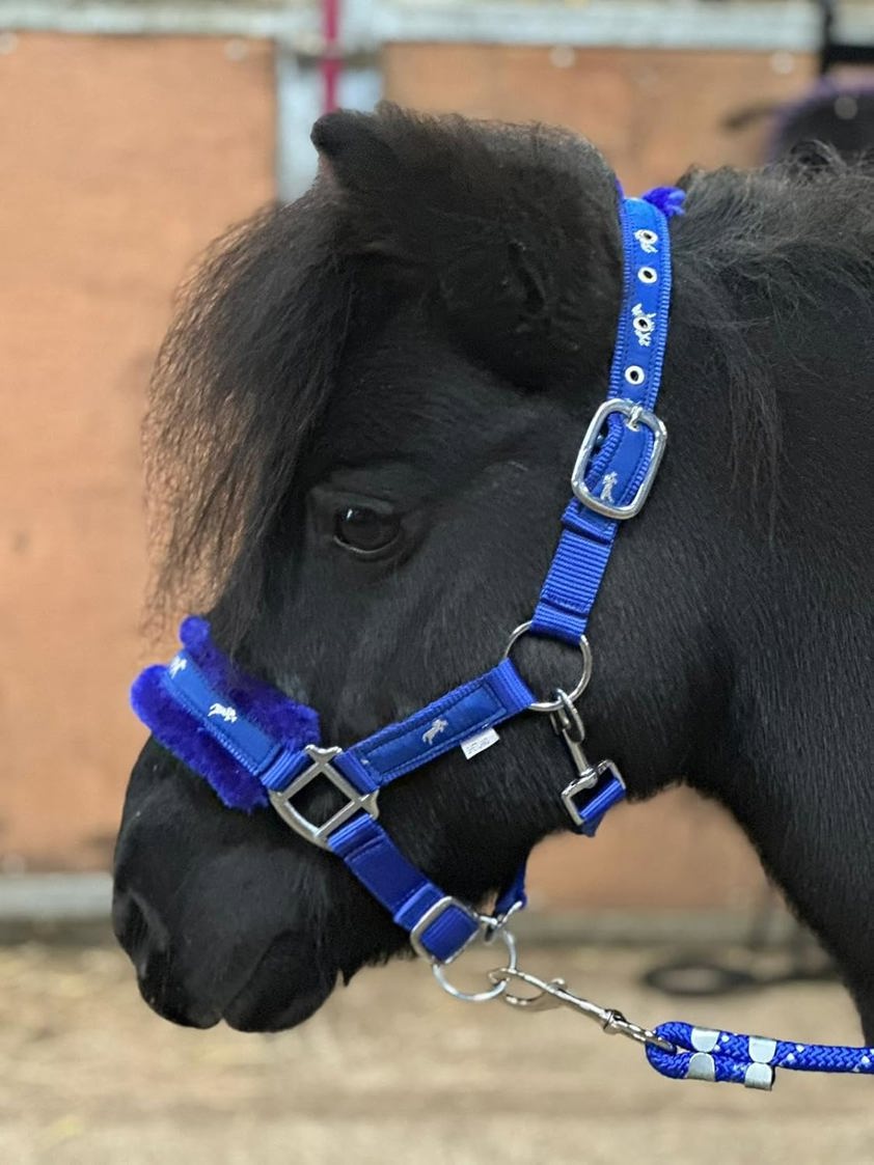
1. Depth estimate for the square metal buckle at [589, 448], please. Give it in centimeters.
~82.7 cm
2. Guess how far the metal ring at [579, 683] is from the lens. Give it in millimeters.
~825 mm
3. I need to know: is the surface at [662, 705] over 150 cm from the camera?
nope
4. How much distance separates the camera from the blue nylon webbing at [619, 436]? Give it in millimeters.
~826 mm
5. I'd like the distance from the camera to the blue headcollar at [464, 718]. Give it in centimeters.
~83.2 cm
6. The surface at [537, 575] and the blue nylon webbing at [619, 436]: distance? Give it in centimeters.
~6.7 cm
